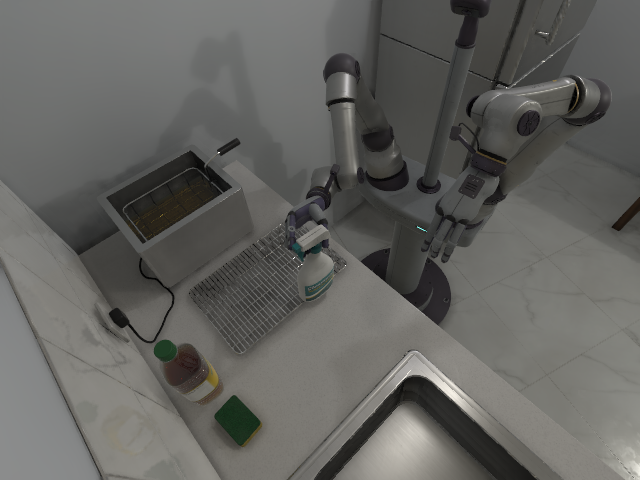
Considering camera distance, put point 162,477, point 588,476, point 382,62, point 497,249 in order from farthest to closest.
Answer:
1. point 497,249
2. point 382,62
3. point 588,476
4. point 162,477

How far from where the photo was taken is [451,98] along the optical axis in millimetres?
1082

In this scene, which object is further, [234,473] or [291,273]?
[291,273]

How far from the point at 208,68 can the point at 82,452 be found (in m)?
1.10

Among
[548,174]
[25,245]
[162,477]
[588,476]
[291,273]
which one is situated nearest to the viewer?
[162,477]

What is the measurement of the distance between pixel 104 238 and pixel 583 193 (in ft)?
8.86

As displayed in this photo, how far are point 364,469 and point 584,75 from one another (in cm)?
265.6

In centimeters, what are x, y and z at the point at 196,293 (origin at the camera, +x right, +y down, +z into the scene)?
(-35.7, 15.5, 107.4)

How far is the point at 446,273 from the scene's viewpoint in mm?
2105

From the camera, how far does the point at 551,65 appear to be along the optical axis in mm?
1479

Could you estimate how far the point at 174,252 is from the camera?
1001 millimetres

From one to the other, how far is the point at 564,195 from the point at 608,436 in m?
1.43

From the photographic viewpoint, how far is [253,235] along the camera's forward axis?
3.895 ft

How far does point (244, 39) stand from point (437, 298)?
150.2cm

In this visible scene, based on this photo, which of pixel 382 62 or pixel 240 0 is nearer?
pixel 240 0

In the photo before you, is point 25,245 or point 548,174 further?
point 548,174

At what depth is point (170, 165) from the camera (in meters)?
1.13

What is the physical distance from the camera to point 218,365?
0.95 m

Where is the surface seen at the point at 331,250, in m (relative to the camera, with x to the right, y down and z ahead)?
(0.035, 0.032, 1.137)

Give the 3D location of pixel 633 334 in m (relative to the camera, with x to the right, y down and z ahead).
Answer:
(1.559, 0.470, 1.847)

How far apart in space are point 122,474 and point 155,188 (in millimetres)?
866

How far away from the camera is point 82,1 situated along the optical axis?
85.8cm

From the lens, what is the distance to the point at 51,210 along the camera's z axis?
108.6 cm
